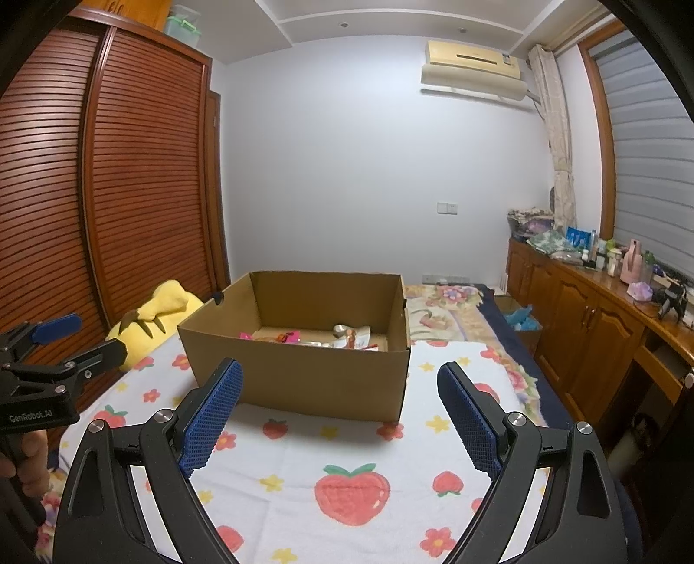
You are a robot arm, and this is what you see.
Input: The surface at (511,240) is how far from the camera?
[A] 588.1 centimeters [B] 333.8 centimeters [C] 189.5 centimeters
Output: [C] 189.5 centimeters
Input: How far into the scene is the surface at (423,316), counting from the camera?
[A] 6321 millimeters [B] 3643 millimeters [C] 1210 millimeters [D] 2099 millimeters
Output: [C] 1210 millimeters
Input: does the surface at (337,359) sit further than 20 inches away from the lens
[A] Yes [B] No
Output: [B] No
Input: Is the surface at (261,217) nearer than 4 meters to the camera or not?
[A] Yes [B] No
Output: [A] Yes
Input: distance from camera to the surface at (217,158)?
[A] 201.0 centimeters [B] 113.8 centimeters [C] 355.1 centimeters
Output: [A] 201.0 centimeters
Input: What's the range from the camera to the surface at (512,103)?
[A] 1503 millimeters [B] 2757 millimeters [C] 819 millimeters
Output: [A] 1503 millimeters
